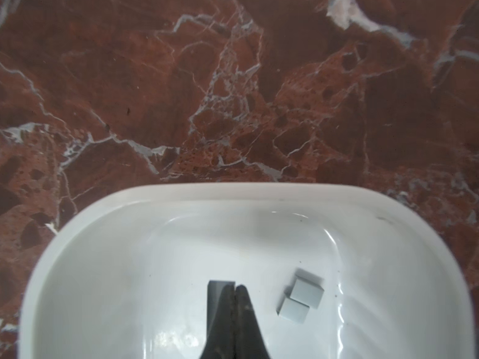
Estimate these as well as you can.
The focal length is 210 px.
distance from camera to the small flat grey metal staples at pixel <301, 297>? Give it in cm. 13.1 centimetres
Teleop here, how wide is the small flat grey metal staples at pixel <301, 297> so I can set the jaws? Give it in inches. 0.8 inches
